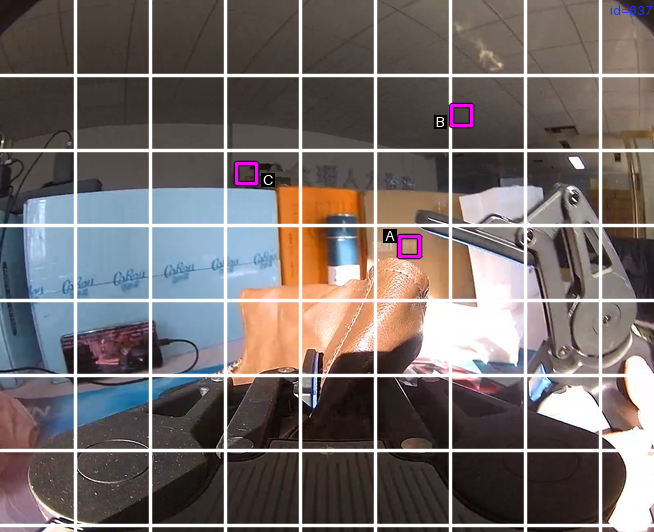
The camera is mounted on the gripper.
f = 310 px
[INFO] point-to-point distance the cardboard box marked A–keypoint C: 3.68 metres
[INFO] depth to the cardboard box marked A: 0.69 metres
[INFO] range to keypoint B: 3.55 metres
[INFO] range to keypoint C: 3.85 metres
